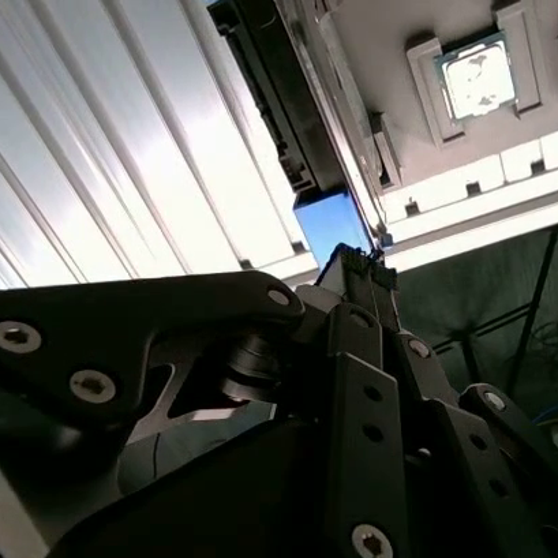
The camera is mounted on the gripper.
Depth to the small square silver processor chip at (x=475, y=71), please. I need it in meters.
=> That's 0.283 m.
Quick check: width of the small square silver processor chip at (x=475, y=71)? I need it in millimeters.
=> 34 mm wide.
